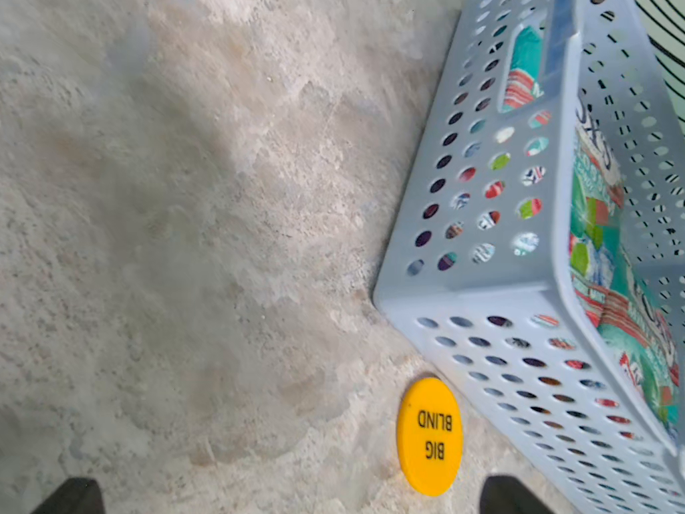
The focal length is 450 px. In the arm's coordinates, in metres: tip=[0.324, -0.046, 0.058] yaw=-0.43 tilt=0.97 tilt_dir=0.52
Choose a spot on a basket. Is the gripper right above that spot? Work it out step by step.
Basket: pixel (474, 291)
Spot straight below the gripper: (175, 462)
Error right in the picture ~ 0.083 m
Error up in the picture ~ 0.049 m
Picture right, in the arm's axes = (cos(yaw), sin(yaw)) = (cos(-0.43), sin(-0.43)) = (0.909, -0.417)
Picture up, in the arm's axes = (-sin(yaw), cos(yaw)) = (0.417, 0.909)
Move = error right * picture right + error up * picture up = 0.083 * (0.909, -0.417) + 0.049 * (0.417, 0.909) = (0.096, 0.010) m
New position = tip + move = (0.324, -0.046) + (0.096, 0.010) = (0.420, -0.036) m
Distance to move = sqrt(0.096**2 + 0.010**2) = 0.097 m
Lined up (within 0.02 m)? 0.097 >= 0.02, so no
